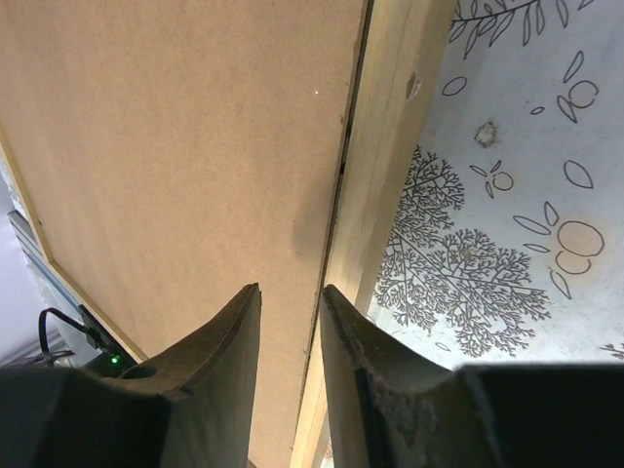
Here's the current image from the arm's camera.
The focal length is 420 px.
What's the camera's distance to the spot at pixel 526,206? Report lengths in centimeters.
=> 12.0 centimeters.
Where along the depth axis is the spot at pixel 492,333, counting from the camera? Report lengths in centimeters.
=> 14.6 centimeters.
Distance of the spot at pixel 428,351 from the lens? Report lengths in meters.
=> 0.170 meters.
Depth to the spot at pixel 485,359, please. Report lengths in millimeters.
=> 153 millimeters.
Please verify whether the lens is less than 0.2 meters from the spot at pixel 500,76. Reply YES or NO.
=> YES.
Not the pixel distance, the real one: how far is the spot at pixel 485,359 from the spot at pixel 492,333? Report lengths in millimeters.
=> 13 millimeters.
